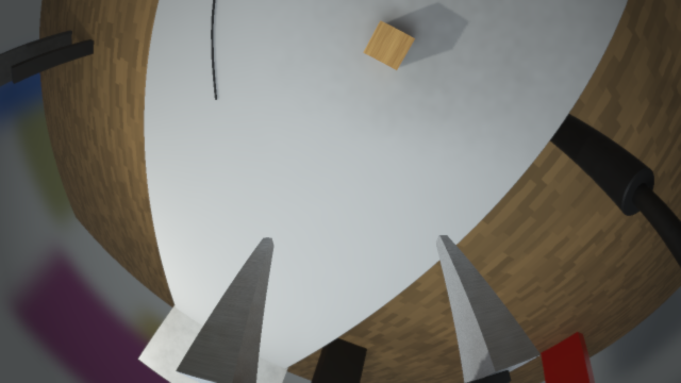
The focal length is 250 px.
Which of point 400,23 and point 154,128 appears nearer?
point 400,23

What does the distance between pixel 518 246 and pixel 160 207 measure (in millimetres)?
1583

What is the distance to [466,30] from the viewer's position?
0.199 m

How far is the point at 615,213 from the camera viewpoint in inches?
32.95

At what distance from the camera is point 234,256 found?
49.9cm

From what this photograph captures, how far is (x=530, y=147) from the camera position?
242 mm

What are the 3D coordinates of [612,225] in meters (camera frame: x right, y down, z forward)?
(1.672, 0.206, 0.876)

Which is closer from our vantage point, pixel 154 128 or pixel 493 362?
pixel 493 362

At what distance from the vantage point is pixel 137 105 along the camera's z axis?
1235 mm

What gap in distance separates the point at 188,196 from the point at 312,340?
0.531 m

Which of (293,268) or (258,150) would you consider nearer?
(258,150)

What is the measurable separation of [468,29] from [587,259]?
1.833m

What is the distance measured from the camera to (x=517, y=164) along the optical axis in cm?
25.8

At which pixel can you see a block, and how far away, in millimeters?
(388,45), 200 millimeters

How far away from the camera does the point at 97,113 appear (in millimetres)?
1382

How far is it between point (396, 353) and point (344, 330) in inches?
81.15

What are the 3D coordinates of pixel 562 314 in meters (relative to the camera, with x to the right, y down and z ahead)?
(1.886, 1.045, 1.353)

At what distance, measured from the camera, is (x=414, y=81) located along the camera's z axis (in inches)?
9.62
